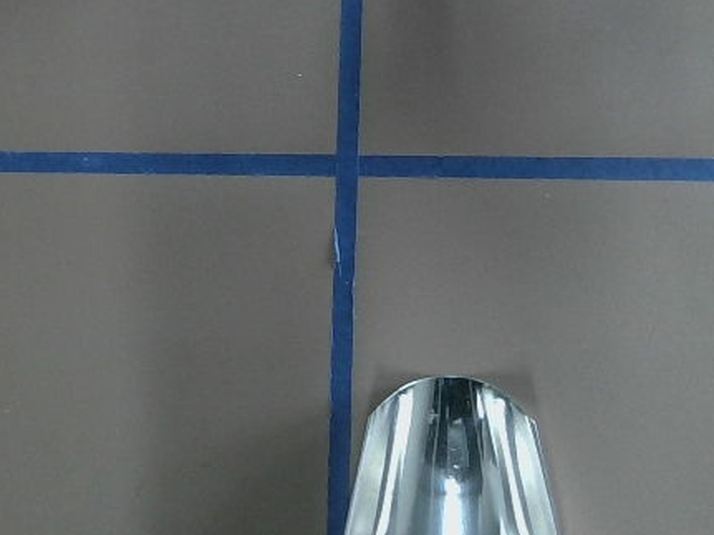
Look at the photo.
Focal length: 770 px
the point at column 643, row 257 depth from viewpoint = 0.337 m.
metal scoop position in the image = column 456, row 510
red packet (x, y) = No red packet in view.
